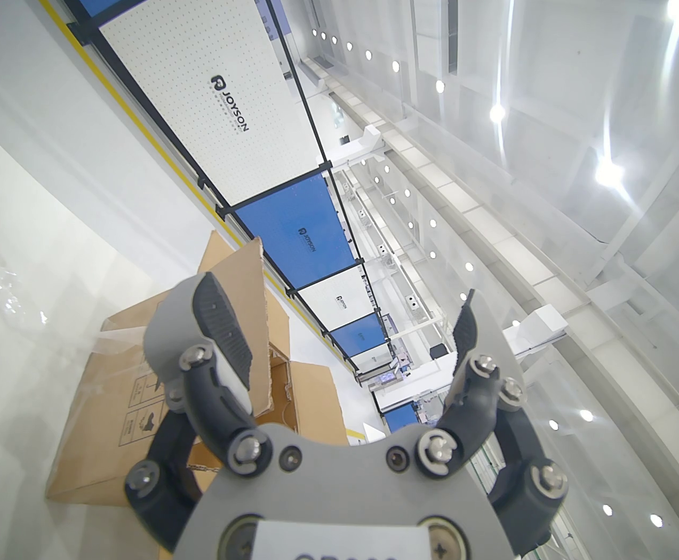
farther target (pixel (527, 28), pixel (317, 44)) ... pixel (317, 44)
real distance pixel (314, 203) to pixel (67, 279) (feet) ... 8.3
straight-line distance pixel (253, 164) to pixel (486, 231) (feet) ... 28.8
